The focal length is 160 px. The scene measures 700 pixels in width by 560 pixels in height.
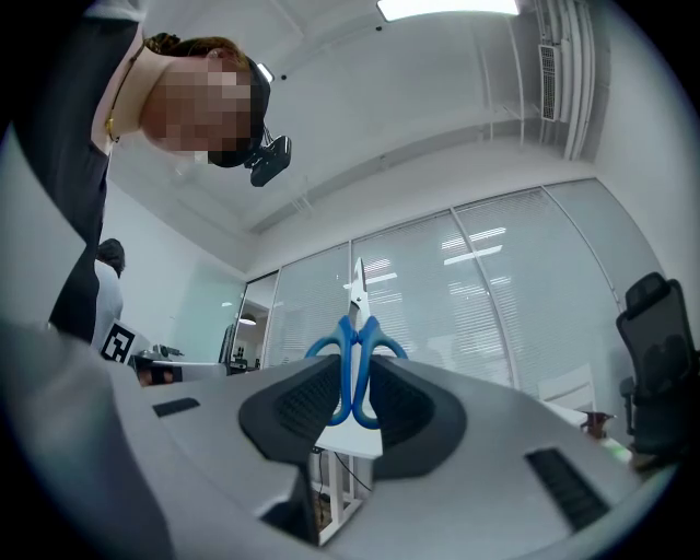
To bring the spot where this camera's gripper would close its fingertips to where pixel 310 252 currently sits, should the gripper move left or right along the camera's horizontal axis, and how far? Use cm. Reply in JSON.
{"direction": "left", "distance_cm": 53.8}

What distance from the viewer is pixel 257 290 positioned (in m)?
2.326

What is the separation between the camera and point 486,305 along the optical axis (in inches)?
35.89

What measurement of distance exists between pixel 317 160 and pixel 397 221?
1386mm

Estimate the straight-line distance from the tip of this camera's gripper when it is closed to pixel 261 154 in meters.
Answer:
0.322

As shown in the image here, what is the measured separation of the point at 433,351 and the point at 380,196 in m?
1.709

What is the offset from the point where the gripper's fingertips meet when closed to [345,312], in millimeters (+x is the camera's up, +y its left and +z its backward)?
(-248, 80, -1269)

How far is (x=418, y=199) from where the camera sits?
5.100 ft

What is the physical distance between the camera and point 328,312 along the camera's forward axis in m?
1.452

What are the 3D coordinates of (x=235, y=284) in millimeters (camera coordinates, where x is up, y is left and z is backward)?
(-129, 1880, -2265)

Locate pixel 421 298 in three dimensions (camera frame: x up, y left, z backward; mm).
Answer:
(-156, -483, -1151)

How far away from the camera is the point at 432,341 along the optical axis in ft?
3.237

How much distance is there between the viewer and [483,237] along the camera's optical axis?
3.598 feet

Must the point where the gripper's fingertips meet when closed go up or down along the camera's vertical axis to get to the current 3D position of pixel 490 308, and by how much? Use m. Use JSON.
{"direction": "down", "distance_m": 0.157}

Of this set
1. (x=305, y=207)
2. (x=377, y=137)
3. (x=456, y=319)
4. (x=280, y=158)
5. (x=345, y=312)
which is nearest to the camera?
(x=280, y=158)

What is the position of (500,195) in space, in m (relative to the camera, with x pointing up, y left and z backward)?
(0.753, -1.337, -1.138)

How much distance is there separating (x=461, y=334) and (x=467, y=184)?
57.39 inches

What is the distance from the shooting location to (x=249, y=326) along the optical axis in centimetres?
229.8

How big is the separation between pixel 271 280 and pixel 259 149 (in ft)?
7.350

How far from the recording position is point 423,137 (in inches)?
61.00

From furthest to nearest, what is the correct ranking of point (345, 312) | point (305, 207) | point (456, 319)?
point (305, 207) > point (345, 312) > point (456, 319)

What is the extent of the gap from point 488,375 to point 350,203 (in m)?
2.176

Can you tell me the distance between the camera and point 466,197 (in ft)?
4.281

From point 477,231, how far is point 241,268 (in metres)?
3.178

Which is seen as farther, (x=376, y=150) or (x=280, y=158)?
(x=376, y=150)

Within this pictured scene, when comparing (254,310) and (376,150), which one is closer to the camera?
(376,150)

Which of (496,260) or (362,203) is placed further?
(362,203)
